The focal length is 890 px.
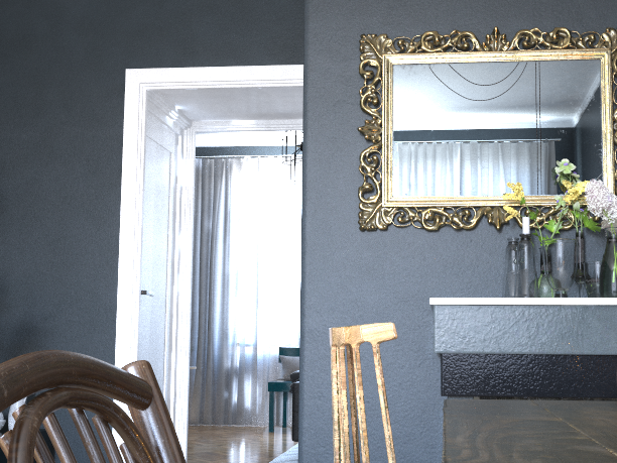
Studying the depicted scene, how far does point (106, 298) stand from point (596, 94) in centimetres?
270

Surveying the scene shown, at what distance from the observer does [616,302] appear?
265 centimetres

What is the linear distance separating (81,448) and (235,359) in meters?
4.61

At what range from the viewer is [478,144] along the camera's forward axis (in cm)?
337

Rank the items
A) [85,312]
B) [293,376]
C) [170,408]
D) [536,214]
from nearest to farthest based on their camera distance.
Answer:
[536,214] < [85,312] < [170,408] < [293,376]

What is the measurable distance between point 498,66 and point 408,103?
370mm

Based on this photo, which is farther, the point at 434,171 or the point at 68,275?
the point at 68,275

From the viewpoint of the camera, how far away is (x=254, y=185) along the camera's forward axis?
9.43m

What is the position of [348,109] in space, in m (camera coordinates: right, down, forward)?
(0.16, -0.47, 3.49)

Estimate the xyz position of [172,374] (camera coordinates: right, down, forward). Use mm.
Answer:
(-824, 873, 5487)

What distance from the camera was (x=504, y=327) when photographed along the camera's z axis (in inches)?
106

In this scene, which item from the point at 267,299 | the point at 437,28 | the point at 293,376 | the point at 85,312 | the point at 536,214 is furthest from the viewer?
the point at 267,299

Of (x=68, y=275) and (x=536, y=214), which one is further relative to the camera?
(x=68, y=275)

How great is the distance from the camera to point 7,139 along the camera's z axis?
4924 millimetres

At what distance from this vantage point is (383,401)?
1.05 metres

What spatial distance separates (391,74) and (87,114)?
2073mm

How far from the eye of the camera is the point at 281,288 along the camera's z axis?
9.19 meters

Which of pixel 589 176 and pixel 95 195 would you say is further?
pixel 95 195

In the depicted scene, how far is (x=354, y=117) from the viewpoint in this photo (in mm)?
3479

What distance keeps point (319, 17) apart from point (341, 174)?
64 centimetres

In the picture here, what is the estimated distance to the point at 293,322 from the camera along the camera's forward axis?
29.9 feet

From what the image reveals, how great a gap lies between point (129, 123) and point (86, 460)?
176cm

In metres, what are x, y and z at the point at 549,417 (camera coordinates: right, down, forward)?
(0.34, 0.26, 1.24)
